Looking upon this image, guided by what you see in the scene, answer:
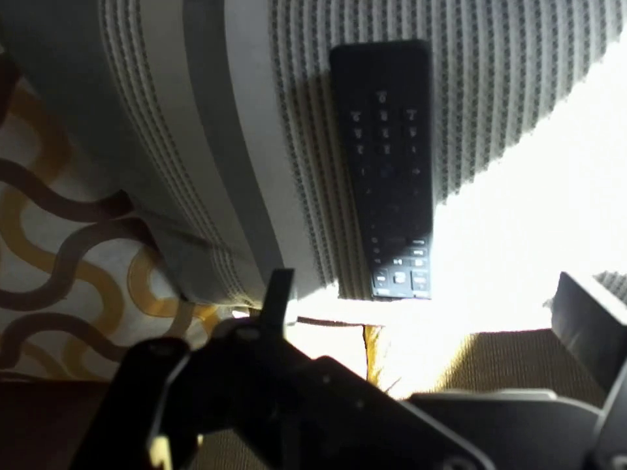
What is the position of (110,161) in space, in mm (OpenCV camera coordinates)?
(-130, -47, 314)

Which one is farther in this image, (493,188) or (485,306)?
(485,306)

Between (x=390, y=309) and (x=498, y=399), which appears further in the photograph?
(x=390, y=309)

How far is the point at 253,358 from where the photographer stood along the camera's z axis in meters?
0.106

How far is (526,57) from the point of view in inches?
8.66

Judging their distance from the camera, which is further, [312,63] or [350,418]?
[312,63]

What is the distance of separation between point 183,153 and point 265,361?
205mm

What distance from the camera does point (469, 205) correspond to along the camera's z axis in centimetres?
26.6

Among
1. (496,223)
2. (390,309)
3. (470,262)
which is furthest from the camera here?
(390,309)

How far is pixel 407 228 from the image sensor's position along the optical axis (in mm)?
265

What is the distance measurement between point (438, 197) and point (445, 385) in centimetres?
29.7

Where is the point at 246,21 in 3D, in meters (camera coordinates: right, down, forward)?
(-0.033, -0.107, 0.242)

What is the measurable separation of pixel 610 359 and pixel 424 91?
13.3 cm

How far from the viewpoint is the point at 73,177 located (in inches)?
17.84

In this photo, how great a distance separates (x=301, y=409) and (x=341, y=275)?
243mm

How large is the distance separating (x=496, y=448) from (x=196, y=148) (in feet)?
0.776

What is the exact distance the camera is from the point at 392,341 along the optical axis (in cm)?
57.3

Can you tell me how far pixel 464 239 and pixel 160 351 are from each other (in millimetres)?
217

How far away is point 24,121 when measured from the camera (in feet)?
1.411

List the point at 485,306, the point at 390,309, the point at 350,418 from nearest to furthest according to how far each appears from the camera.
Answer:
the point at 350,418
the point at 485,306
the point at 390,309

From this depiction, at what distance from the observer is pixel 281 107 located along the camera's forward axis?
9.82 inches

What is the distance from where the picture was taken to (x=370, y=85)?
21.5 cm

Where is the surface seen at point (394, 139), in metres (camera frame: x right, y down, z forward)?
(0.039, -0.046, 0.230)
